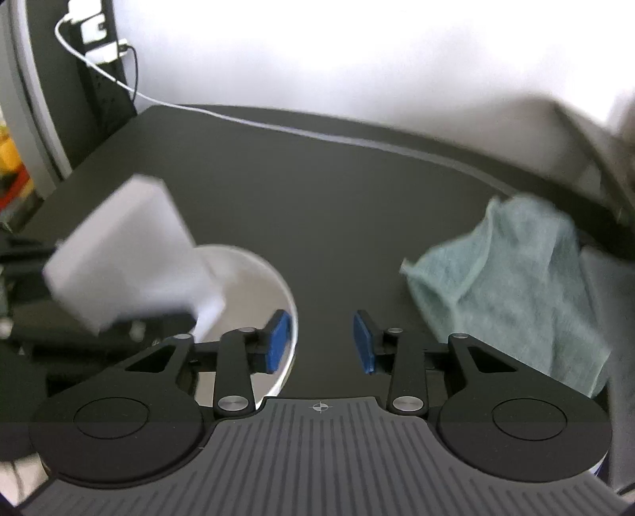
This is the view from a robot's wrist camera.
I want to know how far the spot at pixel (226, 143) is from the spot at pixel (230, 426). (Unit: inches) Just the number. 15.6
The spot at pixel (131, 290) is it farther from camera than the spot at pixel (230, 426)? yes
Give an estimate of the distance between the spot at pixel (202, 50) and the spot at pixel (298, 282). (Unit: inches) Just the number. 17.2
